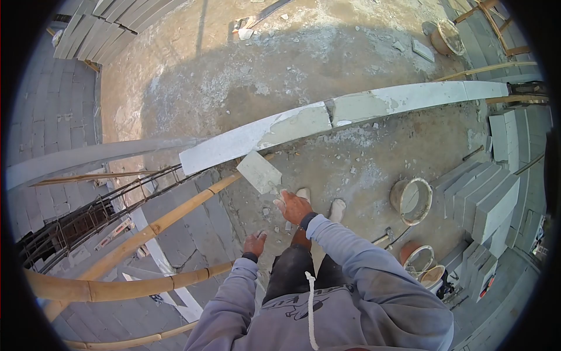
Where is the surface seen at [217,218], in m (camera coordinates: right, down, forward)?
(-0.374, 0.248, 0.959)

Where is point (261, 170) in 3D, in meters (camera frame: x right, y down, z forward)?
(-0.071, -0.016, 0.592)

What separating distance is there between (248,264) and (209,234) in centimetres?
49.2

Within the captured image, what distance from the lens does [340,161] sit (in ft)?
3.226

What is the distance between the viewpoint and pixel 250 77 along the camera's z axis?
89.7cm

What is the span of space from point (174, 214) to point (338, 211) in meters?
0.863

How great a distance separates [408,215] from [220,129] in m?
1.237

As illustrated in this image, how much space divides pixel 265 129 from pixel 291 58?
562mm

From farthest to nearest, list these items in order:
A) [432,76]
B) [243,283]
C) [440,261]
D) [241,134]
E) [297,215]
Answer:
[440,261] → [432,76] → [241,134] → [297,215] → [243,283]

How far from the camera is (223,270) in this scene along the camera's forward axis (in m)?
0.634

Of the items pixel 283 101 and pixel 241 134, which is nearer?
pixel 241 134

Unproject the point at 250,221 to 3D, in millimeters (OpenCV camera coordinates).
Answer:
(-204, 289, 1093)

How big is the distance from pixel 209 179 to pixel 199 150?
40.2 centimetres

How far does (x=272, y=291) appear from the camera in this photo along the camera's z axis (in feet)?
1.759

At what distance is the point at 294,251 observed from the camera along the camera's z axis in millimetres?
692

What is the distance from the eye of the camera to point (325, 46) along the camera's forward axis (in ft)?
2.652

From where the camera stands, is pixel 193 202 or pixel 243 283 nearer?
pixel 243 283

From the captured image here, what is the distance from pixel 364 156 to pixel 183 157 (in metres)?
0.922

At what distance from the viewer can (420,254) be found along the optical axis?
0.958 m

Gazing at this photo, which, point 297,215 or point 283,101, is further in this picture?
point 283,101

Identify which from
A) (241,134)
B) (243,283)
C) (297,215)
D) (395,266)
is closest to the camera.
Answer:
(395,266)

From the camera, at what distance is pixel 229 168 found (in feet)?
3.362

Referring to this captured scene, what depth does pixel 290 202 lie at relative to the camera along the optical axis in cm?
51.4
